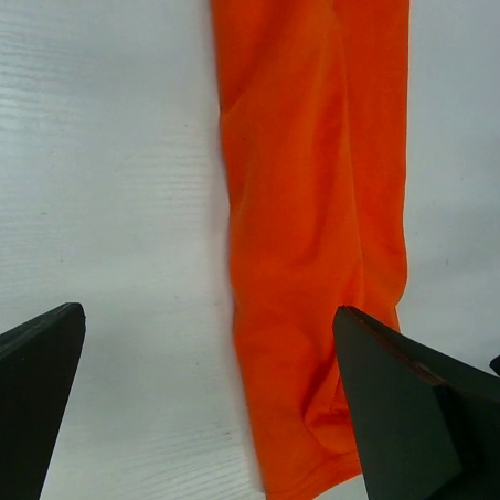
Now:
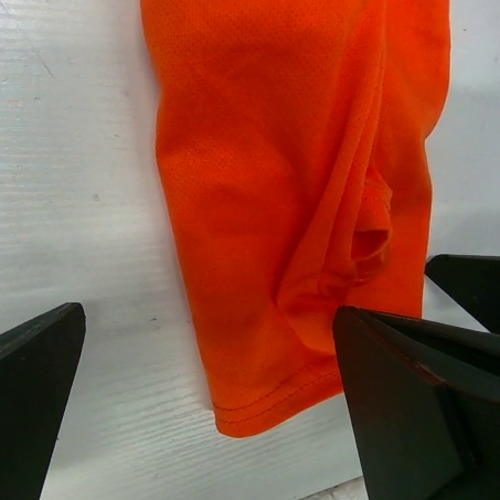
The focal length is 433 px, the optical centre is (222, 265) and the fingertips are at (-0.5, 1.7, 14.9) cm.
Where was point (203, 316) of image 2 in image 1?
[258, 419]
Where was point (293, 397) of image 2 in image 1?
[316, 483]
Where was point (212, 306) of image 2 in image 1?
[265, 410]
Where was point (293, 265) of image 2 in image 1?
[314, 399]
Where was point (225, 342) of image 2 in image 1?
[273, 441]
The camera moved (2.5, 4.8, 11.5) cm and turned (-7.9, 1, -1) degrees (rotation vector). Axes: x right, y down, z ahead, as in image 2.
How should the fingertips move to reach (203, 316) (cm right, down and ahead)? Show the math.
In image 1: (258, 419)
Lens distortion: small
Without the rotation = (258, 419) rotated by (7.9, -1, 1) degrees = (247, 355)
Shift in x = 247 - 203 = 44 px
Pixels from centre = 247 - 222 = 25 px
Depth = (focal length * move right - pixels from centre * move ahead) / shift = (433 * 2.5 - 25 * 11.5) / 44 = (1082.5 - 287.5) / 44 = 795 / 44 = 18.1 cm
Right of the camera = (x - centre x) * depth / focal length = (203 - 222) * 18.1 / 433 = -0.8 cm
Down from the camera = (y - centre y) * depth / focal length = (316 - 265) * 18.1 / 433 = 2.1 cm
Offset = (right, down, depth) - fingertips = (-0.8, 2.1, 18.1) - (-0.5, 1.7, 14.9) = (-0.3, 0.4, 3.2) cm
Between the fingers? no
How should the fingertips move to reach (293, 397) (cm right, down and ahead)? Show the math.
In image 1: (316, 483)
Lens distortion: small, but the parallax is too slight for a reliable depth
Depth by eye ≈ 19.3 cm
Right of the camera = (x - centre x) * depth / focal length = (293 - 222) * 19.3 / 433 = 3.2 cm
Down from the camera = (y - centre y) * depth / focal length = (397 - 265) * 19.3 / 433 = 5.9 cm
Offset = (right, down, depth) - fingertips = (3.2, 5.9, 19.3) - (-0.5, 1.7, 14.9) = (3.7, 4.2, 4.4) cm
Between the fingers? no
